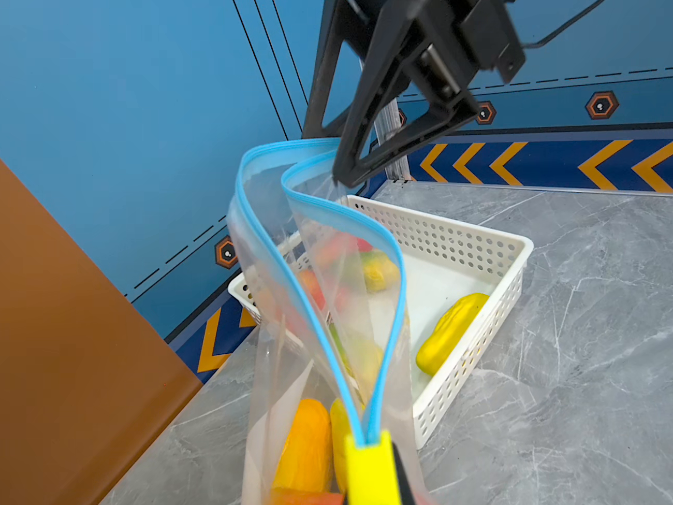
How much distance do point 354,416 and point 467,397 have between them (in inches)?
13.00

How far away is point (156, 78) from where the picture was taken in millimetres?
450

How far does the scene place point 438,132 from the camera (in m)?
0.189

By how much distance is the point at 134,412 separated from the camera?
47.2cm

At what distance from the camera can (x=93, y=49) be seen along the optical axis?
0.403 metres

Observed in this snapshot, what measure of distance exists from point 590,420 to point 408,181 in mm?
628

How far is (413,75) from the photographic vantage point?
17.0cm

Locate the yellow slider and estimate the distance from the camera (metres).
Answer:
[374,488], 0.074 metres

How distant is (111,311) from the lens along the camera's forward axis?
44.1cm

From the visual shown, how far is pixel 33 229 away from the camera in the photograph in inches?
15.05

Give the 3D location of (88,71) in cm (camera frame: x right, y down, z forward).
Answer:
(-25.1, -17.4, 40.2)

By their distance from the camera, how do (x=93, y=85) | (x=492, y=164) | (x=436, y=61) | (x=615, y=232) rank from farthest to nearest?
(x=492, y=164), (x=615, y=232), (x=93, y=85), (x=436, y=61)

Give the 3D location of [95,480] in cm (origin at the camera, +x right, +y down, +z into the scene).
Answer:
(-28.2, 25.5, 44.7)

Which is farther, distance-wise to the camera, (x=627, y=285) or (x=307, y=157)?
(x=627, y=285)

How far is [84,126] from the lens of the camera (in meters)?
0.405

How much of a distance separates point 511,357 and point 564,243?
20.9cm

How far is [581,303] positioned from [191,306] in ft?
1.686

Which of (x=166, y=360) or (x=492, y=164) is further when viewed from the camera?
(x=492, y=164)
